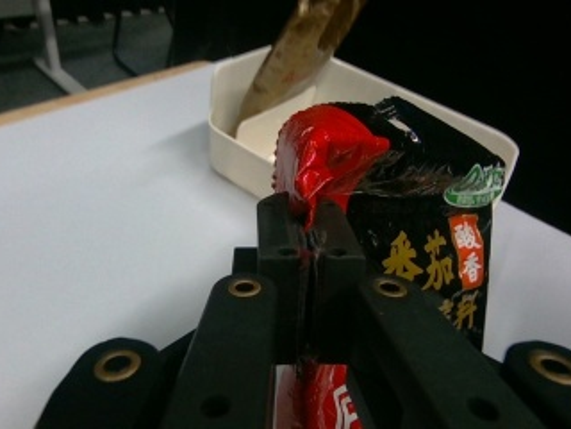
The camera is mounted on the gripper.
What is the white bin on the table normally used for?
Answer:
It is normally used for holding or storing things.
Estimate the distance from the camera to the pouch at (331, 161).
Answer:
10.1cm
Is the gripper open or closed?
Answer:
The gripper is closed, pinching a packet between its jaws.
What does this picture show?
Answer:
A black gripper holds a shiny red packet above a white table, with a black packet with Chinese writing and a white bin holding a brownish packet behind it.
